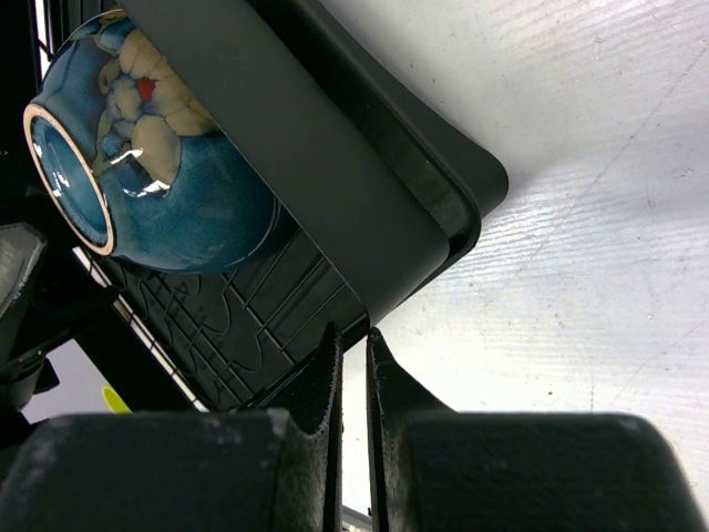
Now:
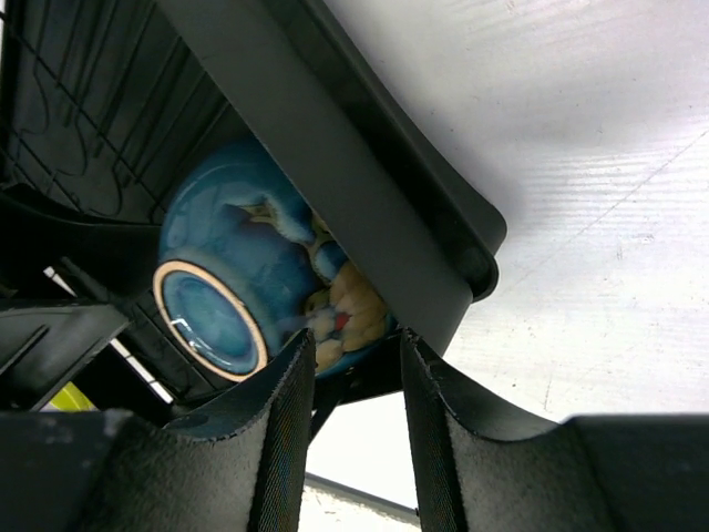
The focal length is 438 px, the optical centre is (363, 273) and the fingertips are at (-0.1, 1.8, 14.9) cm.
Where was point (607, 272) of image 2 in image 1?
[640, 228]
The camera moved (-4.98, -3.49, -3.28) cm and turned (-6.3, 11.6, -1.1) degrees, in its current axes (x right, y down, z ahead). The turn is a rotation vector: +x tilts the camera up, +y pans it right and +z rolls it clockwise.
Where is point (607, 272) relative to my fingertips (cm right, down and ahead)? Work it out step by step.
Match in image 1: (640, 228)
Lens distortion: small
Without the rotation = (640, 228) rotated by (6.3, -11.6, 1.1) degrees = (533, 189)
Shift in y = 189 - 272 = -83 px
Pixels from centre = 189 - 273 = -84 px
Depth = (focal length * move down - pixels from centre * move ahead) / shift = (438 * (-3.49) - (-84) * (-3.28)) / (-83) = (-1528.62 - 275.52) / (-83) = -1804.14 / (-83) = 21.7 cm
Right of the camera ~ 12.2 cm
Down from the camera ~ 0.0 cm
Offset = (right, down, depth) - fingertips = (12.2, 0.0, 21.7) - (-0.1, 1.8, 14.9) = (12.3, -1.8, 6.8) cm
Between the fingers? no
